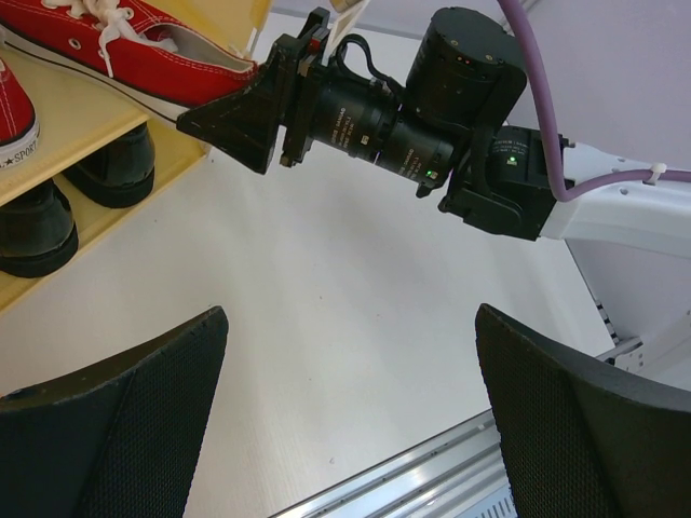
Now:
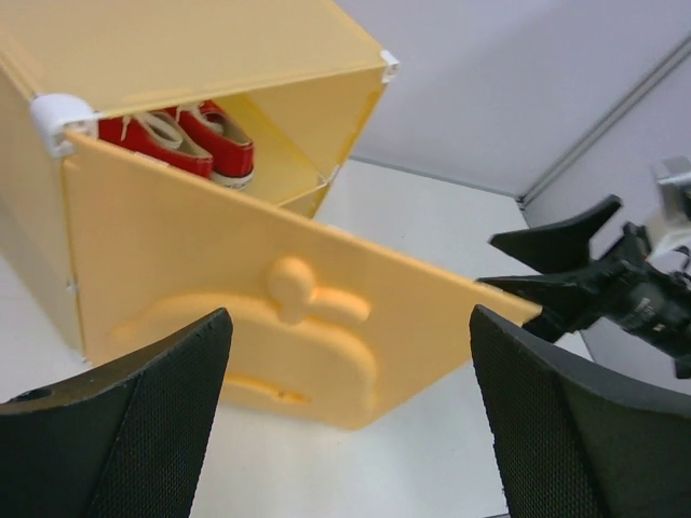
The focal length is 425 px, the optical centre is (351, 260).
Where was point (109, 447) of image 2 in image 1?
on the gripper
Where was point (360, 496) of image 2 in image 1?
[345, 434]
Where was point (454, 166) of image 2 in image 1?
[401, 15]
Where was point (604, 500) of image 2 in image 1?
on the gripper
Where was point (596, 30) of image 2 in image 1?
out of view
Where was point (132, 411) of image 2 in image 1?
on the gripper
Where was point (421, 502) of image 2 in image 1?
[410, 421]
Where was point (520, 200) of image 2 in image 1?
hidden
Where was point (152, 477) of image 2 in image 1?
on the gripper
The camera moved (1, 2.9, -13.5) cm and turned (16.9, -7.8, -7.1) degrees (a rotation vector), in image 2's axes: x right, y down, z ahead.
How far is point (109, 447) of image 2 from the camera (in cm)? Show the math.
Same point in image 1: it moves with the camera, so can't triangulate
Depth by eye ≈ 8.4 cm
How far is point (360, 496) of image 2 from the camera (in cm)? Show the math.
Same point in image 1: (345, 434)
Lens distortion: small
With the camera's turn undone = (345, 434) rotated by (-16.9, 7.8, 7.1) degrees = (373, 608)
Disparity in y = 608 − 496 = 112 px
Pixels from centre = 608 − 260 = 348 px
Depth = (focal length × move down − pixels from centre × move ahead) / disparity = (425 × 2.9 − 348 × (-13.5)) / 112 = (1232.5 − (-4698)) / 112 = 5930.5 / 112 = 53.0 cm
